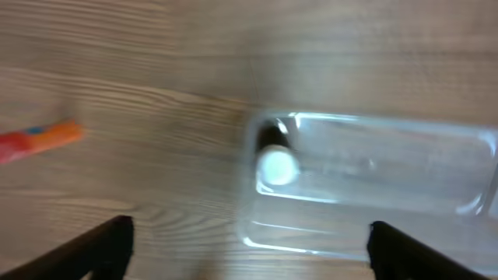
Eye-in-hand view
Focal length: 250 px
- Lateral shift needed to align the end effector with the white cap at (x=277, y=162)? In centimetres, please. Roughly is fine. Leave out the unit. Count right as positive.
= 2
- Should the jaws be shifted right to match up with the container at (x=400, y=172)? (yes/no)
= yes
- The white cap at (x=277, y=162): how far in front of the fingers, along the direction the hand points? In centimetres, please. Roughly is fine. Leave out the unit.
= 10
- What is the depth gap between the gripper fingertips and the container at (x=400, y=172), along the approach direction only? In centimetres, please. Roughly is fine. Leave out the unit.
= 20
